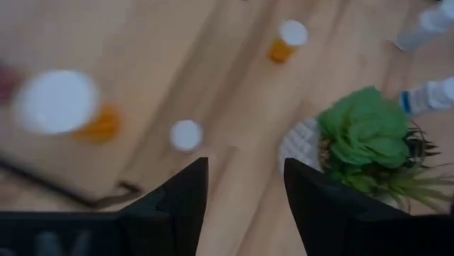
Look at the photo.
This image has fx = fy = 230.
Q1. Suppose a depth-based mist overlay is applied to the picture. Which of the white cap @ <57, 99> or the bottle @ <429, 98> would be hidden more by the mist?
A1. The bottle

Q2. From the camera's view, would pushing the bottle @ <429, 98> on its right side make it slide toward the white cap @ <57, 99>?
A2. Yes

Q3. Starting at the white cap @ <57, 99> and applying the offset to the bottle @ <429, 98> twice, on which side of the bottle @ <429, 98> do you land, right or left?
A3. Right

